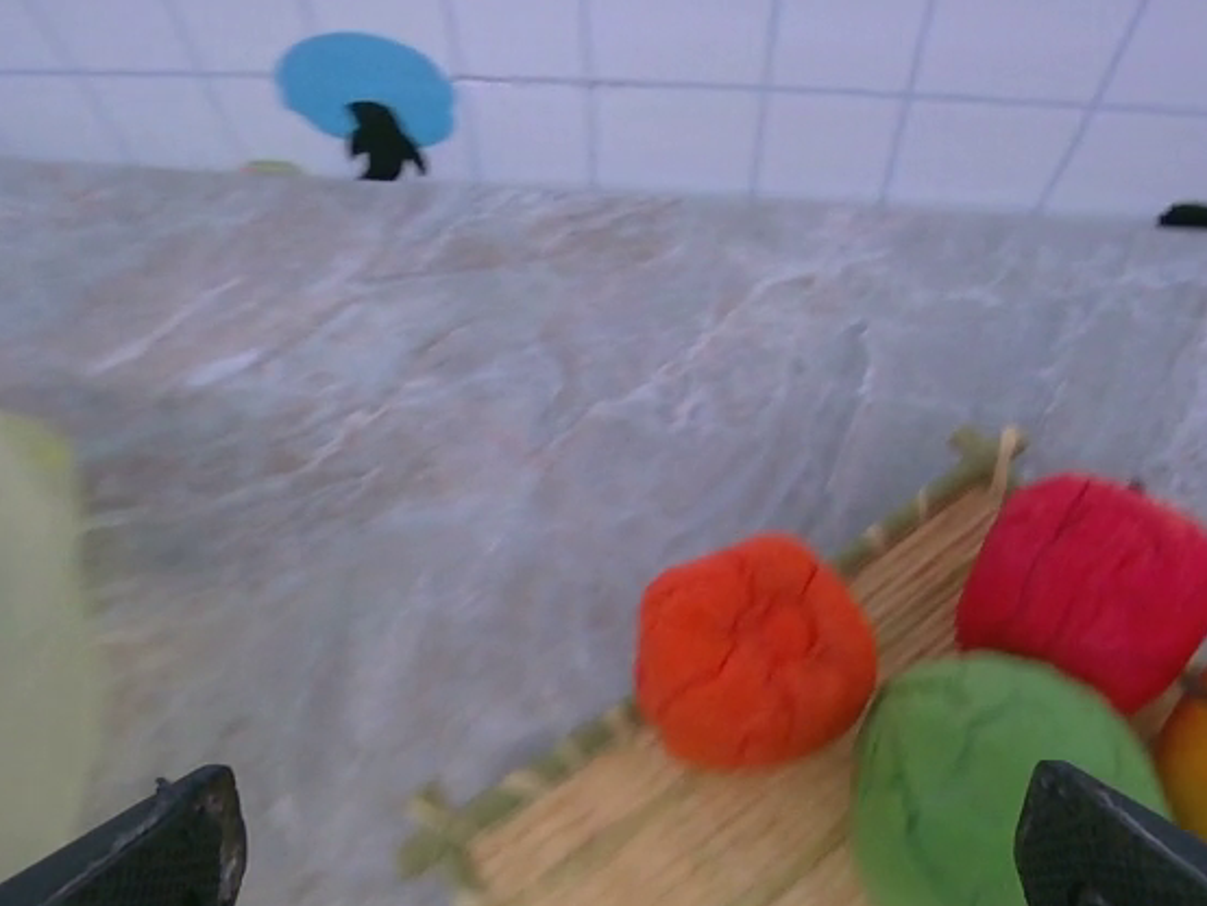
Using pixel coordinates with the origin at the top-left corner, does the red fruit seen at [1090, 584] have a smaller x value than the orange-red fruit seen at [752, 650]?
no

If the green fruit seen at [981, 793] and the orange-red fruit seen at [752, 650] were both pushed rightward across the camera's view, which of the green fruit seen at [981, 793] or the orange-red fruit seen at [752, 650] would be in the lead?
the green fruit

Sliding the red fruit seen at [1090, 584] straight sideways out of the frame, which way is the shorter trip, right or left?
right

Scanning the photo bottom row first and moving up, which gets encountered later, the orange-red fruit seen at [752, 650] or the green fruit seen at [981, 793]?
the orange-red fruit

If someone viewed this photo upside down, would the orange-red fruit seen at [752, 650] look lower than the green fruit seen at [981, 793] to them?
yes

